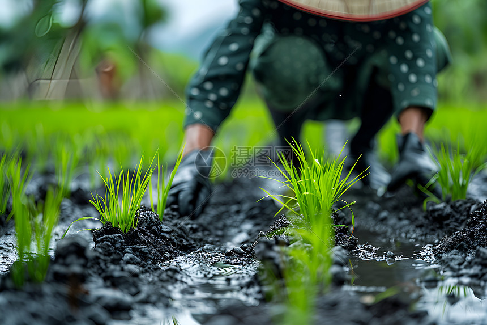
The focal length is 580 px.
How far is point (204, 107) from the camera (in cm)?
131.8
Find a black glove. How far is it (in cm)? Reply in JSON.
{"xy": [192, 183], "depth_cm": 119.9}
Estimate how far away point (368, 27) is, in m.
1.386
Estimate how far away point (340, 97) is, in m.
1.589
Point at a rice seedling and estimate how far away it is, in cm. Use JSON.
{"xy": [314, 184], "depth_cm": 101.0}
